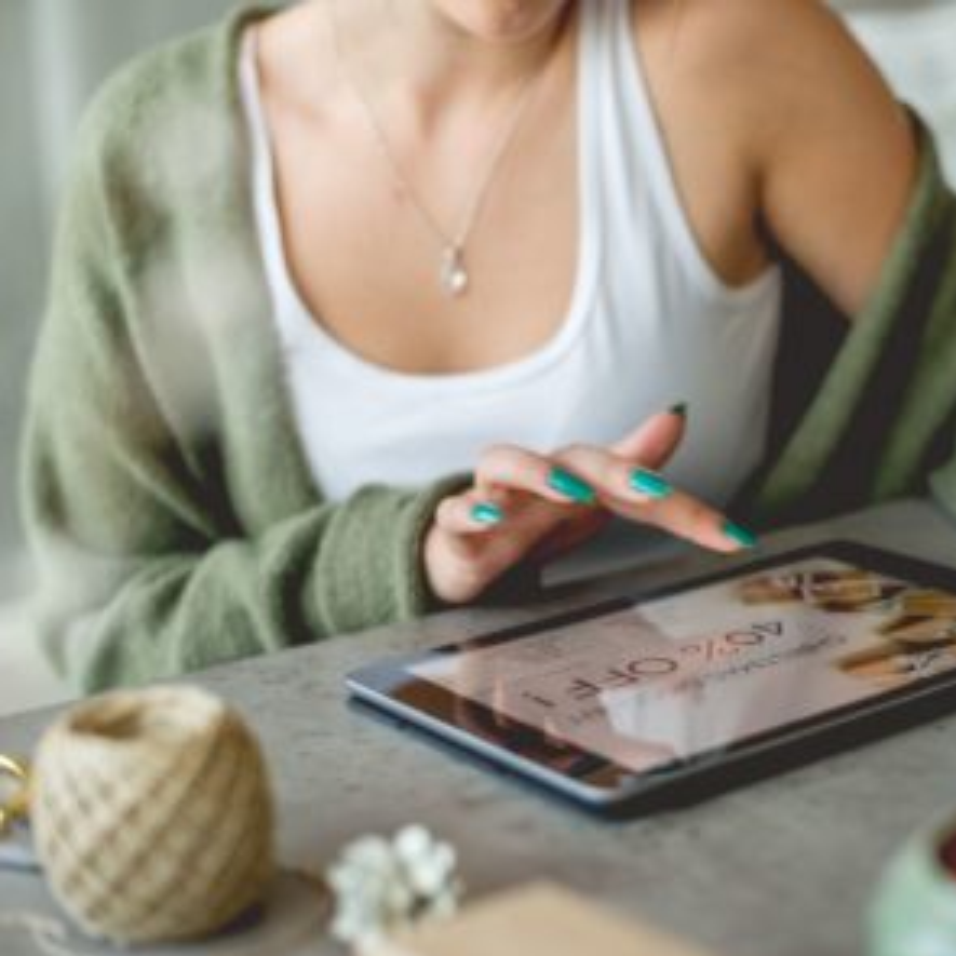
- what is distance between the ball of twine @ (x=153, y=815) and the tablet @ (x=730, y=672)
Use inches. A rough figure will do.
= 9
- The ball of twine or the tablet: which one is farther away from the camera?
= tablet
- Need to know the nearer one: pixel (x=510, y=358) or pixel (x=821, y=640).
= pixel (x=821, y=640)
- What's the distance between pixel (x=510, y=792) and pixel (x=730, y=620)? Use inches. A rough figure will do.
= 6
